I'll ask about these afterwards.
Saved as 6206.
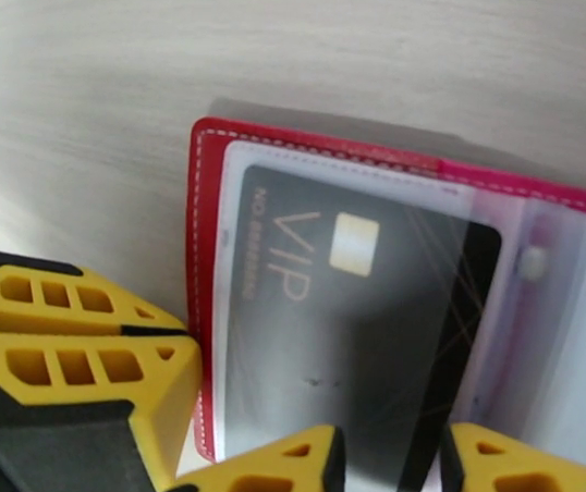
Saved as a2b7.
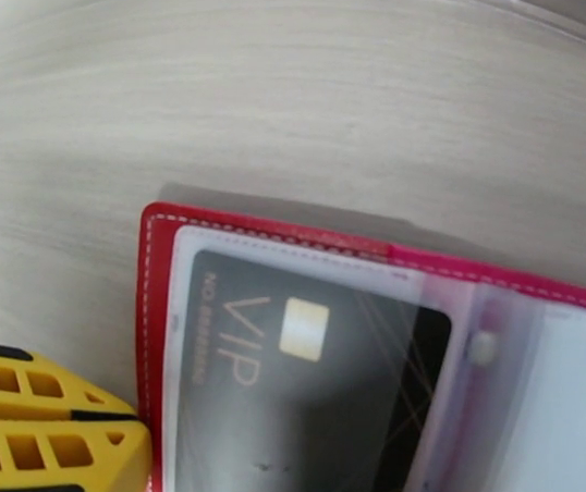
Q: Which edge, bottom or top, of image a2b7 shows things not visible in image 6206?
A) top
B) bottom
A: A
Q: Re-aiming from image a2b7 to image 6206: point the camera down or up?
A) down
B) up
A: A
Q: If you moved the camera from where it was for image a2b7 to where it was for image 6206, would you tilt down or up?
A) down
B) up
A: A
